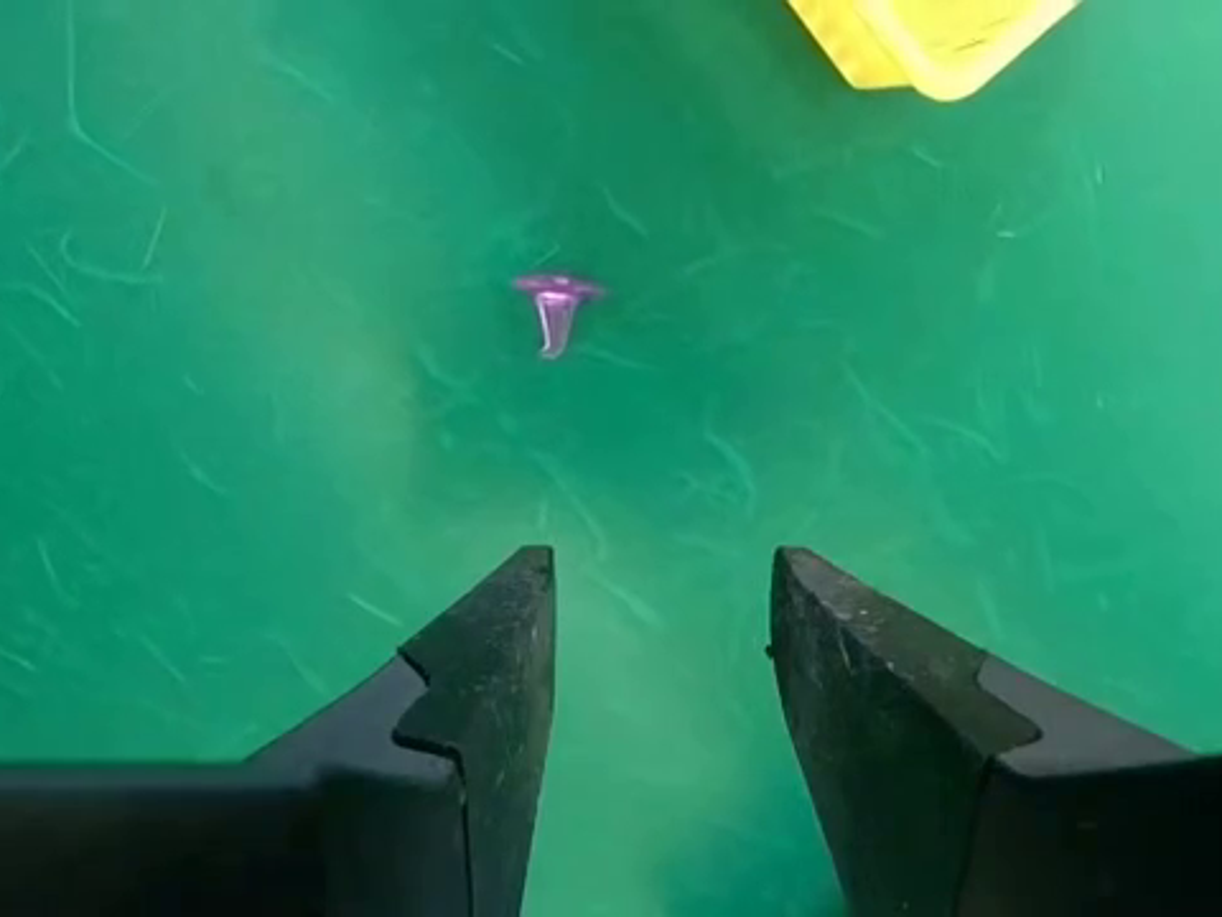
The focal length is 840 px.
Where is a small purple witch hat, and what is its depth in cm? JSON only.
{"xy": [553, 306], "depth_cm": 22.3}
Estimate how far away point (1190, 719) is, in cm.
24.7
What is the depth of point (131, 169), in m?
0.22
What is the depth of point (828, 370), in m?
0.23
